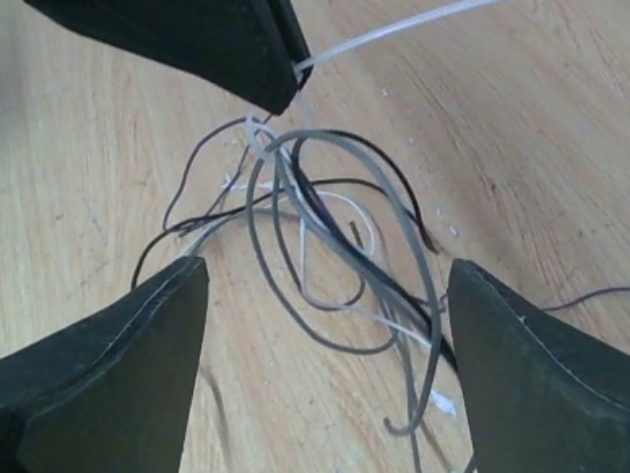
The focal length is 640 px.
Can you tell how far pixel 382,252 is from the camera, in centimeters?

38.0

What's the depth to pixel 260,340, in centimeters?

36.1

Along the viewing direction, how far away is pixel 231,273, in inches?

15.4

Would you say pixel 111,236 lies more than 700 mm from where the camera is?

no

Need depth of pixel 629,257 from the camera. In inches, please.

13.7

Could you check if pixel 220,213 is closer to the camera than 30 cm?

no

